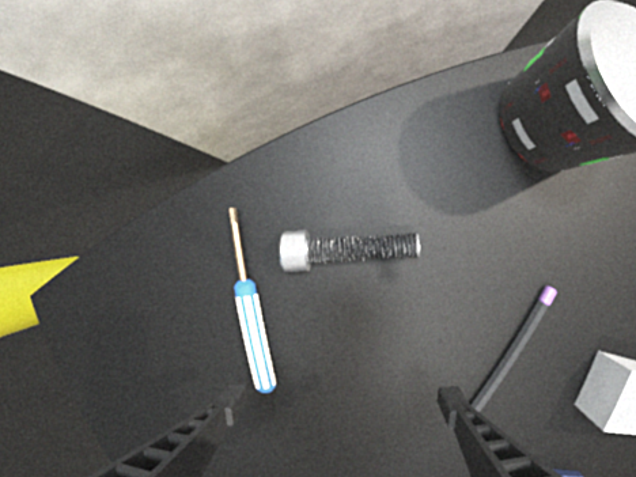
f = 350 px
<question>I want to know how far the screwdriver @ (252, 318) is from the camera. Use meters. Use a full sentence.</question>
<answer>Relative to the camera, the screwdriver @ (252, 318) sits at a depth of 0.219 meters.</answer>
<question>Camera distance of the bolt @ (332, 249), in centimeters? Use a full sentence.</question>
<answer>The bolt @ (332, 249) lies at roughly 20.6 centimeters from the camera.</answer>
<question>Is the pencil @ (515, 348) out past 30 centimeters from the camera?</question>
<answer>no</answer>
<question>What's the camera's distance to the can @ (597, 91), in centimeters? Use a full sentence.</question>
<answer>The range from the camera to the can @ (597, 91) is 10.1 centimeters.</answer>
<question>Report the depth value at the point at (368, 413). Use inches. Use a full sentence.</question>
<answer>The depth of the point at (368, 413) is 8.9 inches.</answer>
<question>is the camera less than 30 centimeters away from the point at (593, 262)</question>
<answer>yes</answer>
